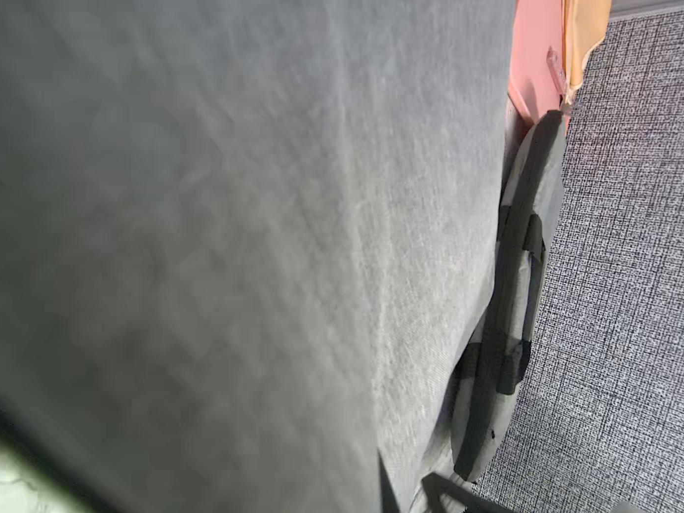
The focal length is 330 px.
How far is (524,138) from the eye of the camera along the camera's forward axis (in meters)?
0.39

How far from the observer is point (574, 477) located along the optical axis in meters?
0.56

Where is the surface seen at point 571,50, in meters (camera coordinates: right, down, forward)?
(0.304, -0.257, 0.459)

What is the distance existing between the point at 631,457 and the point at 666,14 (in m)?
0.64

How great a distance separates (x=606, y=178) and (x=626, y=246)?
0.11 metres

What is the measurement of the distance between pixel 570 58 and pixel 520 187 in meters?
0.26

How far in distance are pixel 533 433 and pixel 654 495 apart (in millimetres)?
164

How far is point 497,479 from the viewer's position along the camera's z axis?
0.63 meters

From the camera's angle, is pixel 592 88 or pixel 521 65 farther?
pixel 592 88

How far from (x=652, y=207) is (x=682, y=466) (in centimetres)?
36.0

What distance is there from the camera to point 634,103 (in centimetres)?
54.7

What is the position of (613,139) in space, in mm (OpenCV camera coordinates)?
(441, -178, 561)

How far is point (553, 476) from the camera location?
581 mm

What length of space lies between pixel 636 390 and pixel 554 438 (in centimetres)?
14.6

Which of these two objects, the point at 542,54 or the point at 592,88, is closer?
the point at 542,54

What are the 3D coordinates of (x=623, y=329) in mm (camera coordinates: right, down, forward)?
(446, 109, 542)

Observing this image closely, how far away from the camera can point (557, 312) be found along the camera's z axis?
59.5 centimetres

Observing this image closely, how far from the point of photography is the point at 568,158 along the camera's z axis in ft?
1.95

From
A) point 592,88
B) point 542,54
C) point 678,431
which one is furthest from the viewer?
point 592,88

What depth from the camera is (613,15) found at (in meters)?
0.57

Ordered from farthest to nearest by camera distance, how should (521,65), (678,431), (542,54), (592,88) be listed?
1. (592,88)
2. (678,431)
3. (542,54)
4. (521,65)

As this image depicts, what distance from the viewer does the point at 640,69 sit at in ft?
1.79

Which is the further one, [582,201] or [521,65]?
[582,201]
